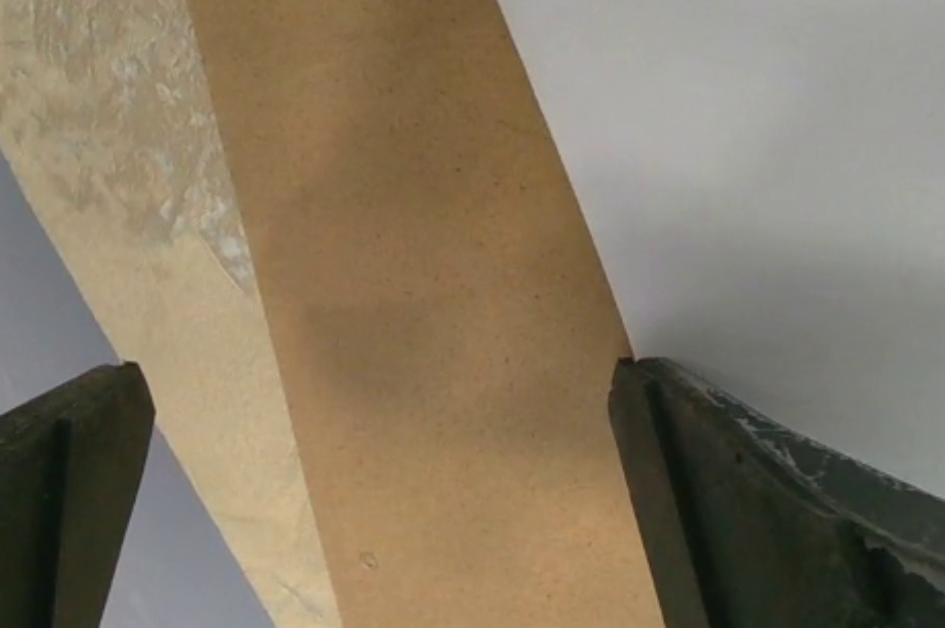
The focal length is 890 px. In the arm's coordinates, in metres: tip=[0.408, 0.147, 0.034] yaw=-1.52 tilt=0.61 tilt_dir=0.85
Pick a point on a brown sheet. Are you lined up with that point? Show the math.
Brown sheet: pixel (448, 337)
Going straight down, the gripper lands at: (448, 319)
Error right in the picture ~ 0.001 m
Error up in the picture ~ -0.004 m
Picture right, in the arm's axes = (cos(yaw), sin(yaw)) = (cos(-1.52), sin(-1.52)) = (0.051, -0.999)
Picture up, in the arm's axes = (-sin(yaw), cos(yaw)) = (0.999, 0.051)
Move = error right * picture right + error up * picture up = 0.001 * (0.051, -0.999) + (-0.004) * (0.999, 0.051) = (-0.004, -0.001) m
Goal = tip + move = (0.408, 0.147) + (-0.004, -0.001) = (0.404, 0.146) m
Distance to move = sqrt((-0.004)**2 + (-0.001)**2) = 0.004 m
Lined up (within 0.02 m)? 0.004 < 0.02, so yes
